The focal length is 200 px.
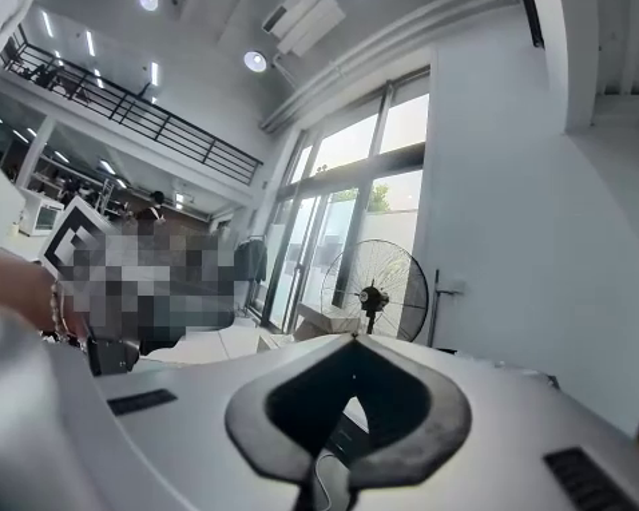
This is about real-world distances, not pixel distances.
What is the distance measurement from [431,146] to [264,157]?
5302 millimetres

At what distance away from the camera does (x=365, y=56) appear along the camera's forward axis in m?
2.525

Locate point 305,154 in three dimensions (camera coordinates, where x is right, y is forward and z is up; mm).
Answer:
(-389, 4448, 2365)

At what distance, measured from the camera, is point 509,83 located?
2.959 ft

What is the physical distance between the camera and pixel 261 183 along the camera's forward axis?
5.045 metres

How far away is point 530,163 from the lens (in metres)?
0.815

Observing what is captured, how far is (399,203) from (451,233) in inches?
37.96

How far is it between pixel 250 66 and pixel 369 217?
457.8 cm

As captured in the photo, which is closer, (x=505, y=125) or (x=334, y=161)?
(x=505, y=125)

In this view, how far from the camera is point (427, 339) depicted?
46.23 inches

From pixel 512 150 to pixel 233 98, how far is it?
6589 millimetres

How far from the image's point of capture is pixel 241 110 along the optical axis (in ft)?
16.219

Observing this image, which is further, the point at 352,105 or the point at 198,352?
the point at 352,105

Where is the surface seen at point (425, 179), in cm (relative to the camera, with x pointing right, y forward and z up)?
(89.1, 147.6, 64.2)

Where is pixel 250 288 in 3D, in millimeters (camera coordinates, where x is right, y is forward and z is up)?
(-1474, 4321, -704)

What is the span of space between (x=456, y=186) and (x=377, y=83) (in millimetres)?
3124

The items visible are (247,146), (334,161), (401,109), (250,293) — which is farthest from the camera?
(247,146)

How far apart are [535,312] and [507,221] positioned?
1.940 ft

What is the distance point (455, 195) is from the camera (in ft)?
4.092

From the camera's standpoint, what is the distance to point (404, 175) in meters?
2.126

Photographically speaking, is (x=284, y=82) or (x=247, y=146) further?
(x=247, y=146)

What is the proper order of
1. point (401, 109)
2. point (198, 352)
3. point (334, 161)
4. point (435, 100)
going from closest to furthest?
point (435, 100), point (198, 352), point (401, 109), point (334, 161)

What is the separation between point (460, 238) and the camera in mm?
1165
